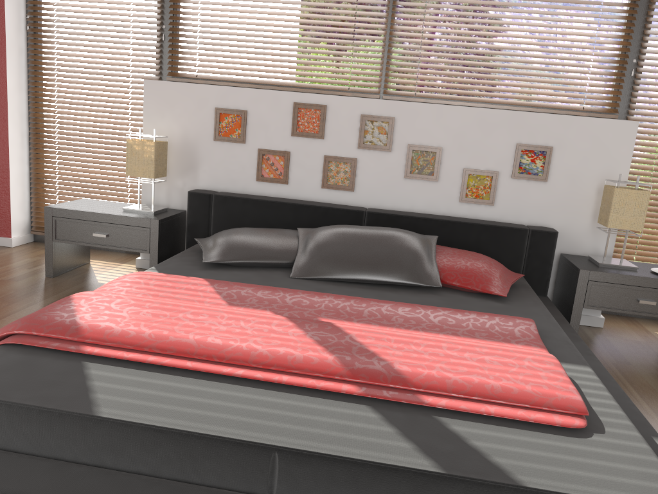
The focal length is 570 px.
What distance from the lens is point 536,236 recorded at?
3.17 metres

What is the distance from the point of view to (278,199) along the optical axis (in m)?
3.37

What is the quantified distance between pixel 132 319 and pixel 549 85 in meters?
2.86

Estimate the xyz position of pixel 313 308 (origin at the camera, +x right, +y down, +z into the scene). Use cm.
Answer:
(-6, 24, 219)

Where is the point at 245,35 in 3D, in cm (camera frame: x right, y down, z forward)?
(-54, -135, 364)

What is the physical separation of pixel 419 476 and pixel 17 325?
4.23ft

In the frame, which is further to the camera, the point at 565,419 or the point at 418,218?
the point at 418,218

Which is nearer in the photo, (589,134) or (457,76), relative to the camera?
(589,134)

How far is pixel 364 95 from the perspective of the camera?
11.8ft

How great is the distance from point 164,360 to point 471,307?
54.4 inches

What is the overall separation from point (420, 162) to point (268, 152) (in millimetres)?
921

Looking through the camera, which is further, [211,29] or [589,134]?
[211,29]

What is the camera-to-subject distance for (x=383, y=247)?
2733mm

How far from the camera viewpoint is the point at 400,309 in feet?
7.36

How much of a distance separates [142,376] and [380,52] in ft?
8.66

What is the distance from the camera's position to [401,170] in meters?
3.39

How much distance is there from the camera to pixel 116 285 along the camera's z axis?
225 cm

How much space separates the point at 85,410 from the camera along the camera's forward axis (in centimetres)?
137

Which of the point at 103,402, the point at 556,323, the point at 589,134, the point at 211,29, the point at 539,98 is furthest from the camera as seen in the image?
the point at 211,29

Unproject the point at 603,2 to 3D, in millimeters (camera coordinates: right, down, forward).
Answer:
(1596, -1424, 3319)

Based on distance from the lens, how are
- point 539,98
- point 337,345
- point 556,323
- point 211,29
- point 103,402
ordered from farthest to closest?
point 211,29 > point 539,98 > point 556,323 > point 337,345 > point 103,402

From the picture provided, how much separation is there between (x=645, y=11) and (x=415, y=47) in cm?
133

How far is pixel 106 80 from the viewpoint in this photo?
383 centimetres
